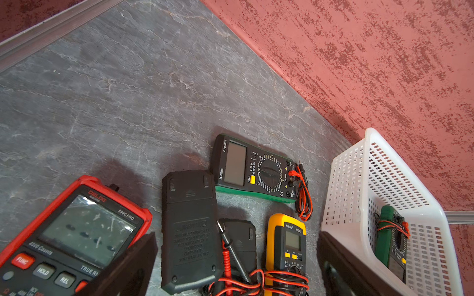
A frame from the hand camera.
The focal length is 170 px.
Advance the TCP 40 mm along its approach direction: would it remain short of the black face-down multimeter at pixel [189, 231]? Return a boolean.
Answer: True
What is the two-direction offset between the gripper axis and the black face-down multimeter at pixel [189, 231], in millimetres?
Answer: 51 mm left, 74 mm down.
